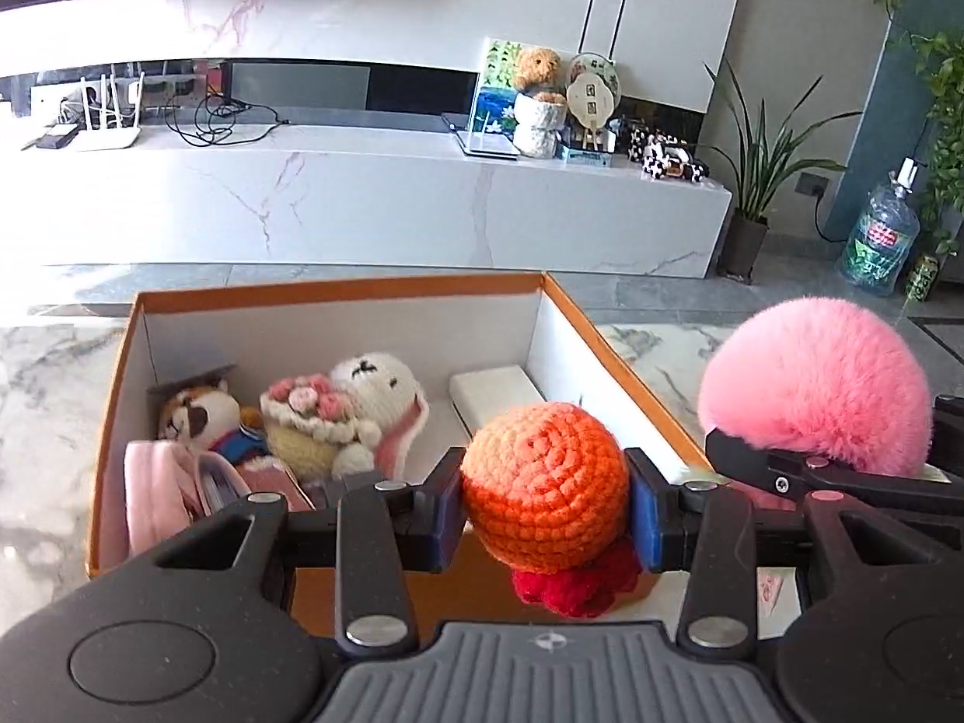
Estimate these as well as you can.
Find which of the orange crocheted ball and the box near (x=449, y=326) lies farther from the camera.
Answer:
box
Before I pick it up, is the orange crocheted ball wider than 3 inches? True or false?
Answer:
false
